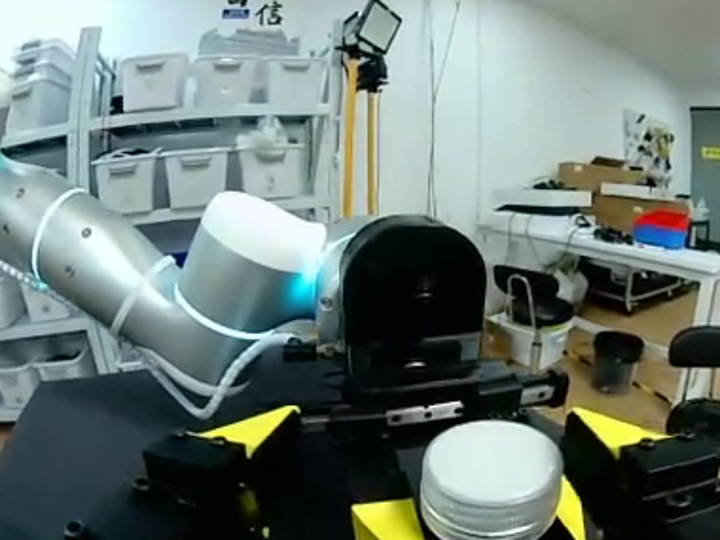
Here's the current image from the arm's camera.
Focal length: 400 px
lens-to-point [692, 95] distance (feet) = 11.3
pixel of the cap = [489, 487]
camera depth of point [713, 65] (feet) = 8.2
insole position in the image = not in this picture
